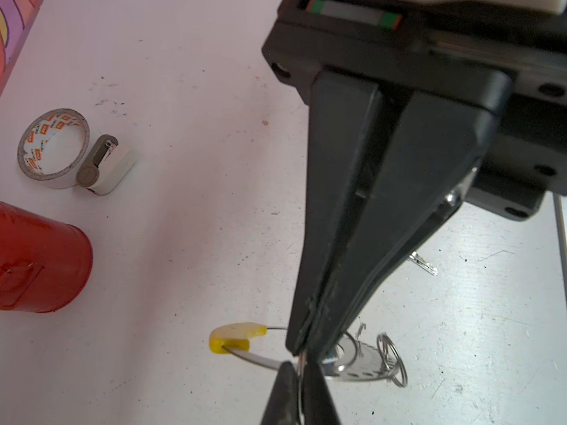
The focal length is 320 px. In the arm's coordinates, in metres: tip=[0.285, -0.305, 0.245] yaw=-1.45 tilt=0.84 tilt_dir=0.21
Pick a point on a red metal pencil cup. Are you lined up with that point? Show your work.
Red metal pencil cup: pixel (30, 275)
Spot straight below the gripper: (322, 348)
Gap right in the picture ≈ -0.257 m
Gap up in the picture ≈ 0.060 m
Picture right, in the arm's axes = (cos(yaw), sin(yaw)) = (cos(-1.45), sin(-1.45)) = (0.121, -0.993)
Picture up, in the arm's axes = (-sin(yaw), cos(yaw)) = (0.993, 0.121)
Move = gap right × picture right + gap up × picture up = -0.257 × (0.121, -0.993) + 0.060 × (0.993, 0.121) = (0.028, 0.262) m
Goal = tip + move = (0.285, -0.305) + (0.028, 0.262) = (0.313, -0.043) m
Length of the move = √(0.028² + 0.262²) = 0.263 m
Lined up (within 0.02 m)? 0.263 ≥ 0.02, so no
